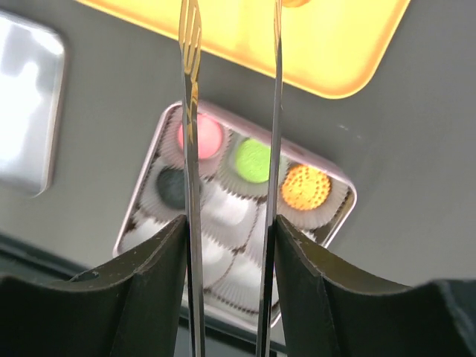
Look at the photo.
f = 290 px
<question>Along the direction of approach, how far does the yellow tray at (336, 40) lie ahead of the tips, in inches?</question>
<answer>Estimated 7.3 in.</answer>
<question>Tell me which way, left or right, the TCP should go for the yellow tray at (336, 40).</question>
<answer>Right, judging by the image.</answer>
